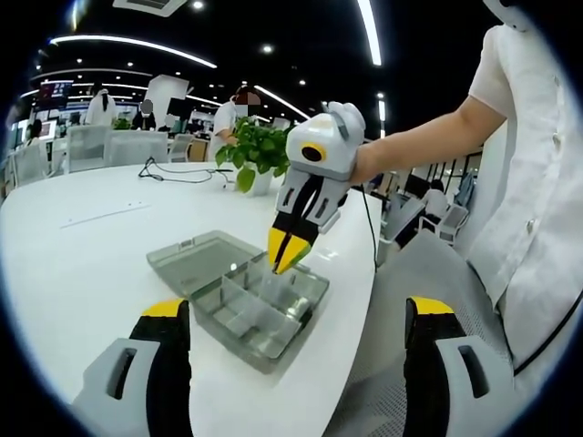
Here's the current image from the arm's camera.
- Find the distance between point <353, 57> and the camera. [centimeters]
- about 245 cm
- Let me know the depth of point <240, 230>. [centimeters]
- about 45 cm
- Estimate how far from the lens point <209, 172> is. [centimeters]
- about 94 cm
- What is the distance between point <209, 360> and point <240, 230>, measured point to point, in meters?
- about 0.33 m
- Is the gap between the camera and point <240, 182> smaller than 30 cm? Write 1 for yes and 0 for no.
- 0
